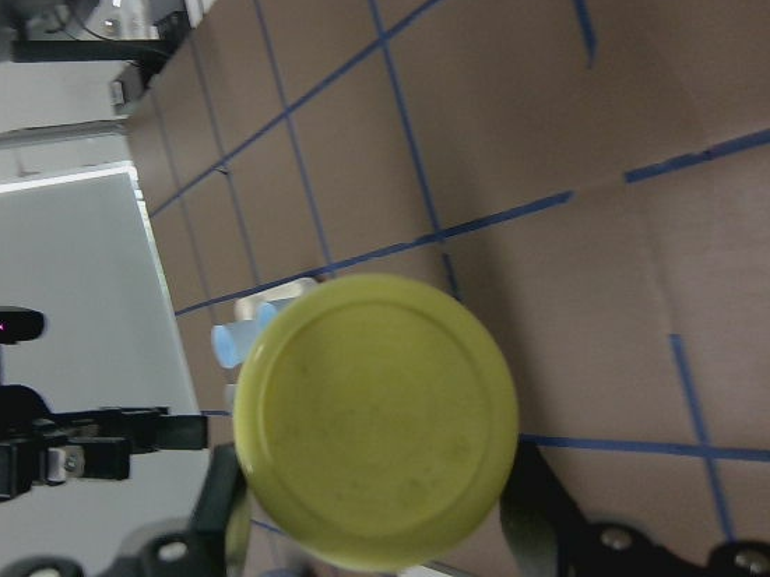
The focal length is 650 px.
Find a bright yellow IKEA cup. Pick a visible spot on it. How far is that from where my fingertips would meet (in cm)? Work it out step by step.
Where the fingertips would meet: pixel (373, 475), depth ≈ 16.0 cm
Bright yellow IKEA cup: pixel (376, 410), depth ≈ 13.2 cm
Forward = object depth - fingertip depth = 13.2 - 16.0 = -2.8 cm
Right of the fingertips ≈ -0.1 cm
Down from the fingertips ≈ -2.4 cm
Distance = √(forward² + right² + down²) = √((-2.8)² + (-0.1)² + (-2.4)²) = 3.7 cm
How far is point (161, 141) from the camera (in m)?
1.385
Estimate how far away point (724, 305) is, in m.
0.506
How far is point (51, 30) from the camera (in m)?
1.328
